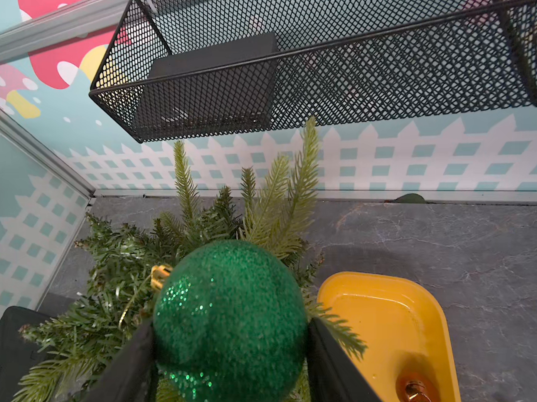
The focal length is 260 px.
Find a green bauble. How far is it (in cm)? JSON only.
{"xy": [231, 319], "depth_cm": 7.7}
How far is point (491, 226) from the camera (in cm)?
44.2
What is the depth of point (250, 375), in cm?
7.3
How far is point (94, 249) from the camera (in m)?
0.179
